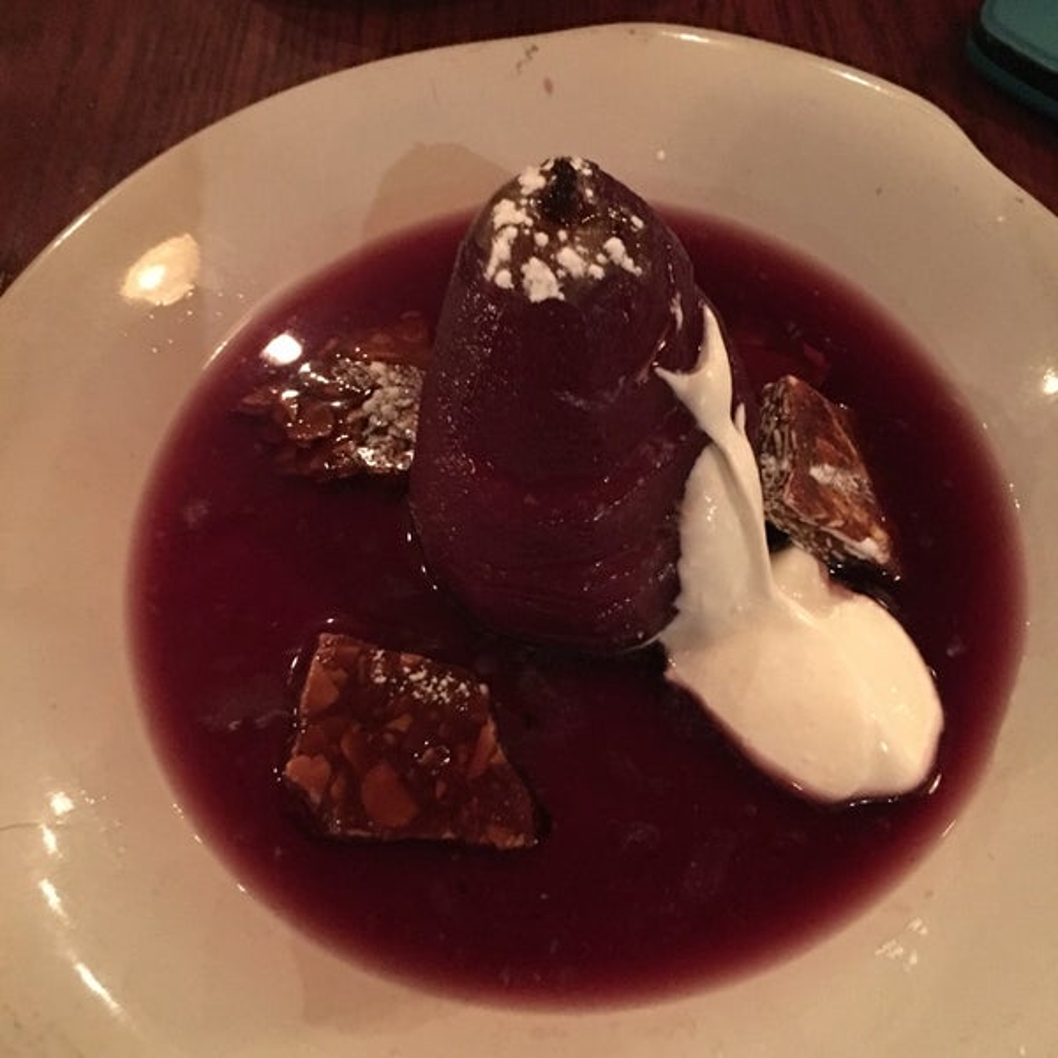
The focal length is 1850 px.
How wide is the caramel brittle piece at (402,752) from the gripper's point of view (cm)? Best guess: 3.7 centimeters.
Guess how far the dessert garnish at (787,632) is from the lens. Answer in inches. Approximately 13.6 inches.
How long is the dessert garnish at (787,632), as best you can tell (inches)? Maybe 3.5 inches.
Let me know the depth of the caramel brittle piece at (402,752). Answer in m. It's roughly 0.343 meters from the lens.
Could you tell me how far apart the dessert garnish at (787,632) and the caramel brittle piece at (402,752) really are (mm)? Best guess: 75 millimeters.
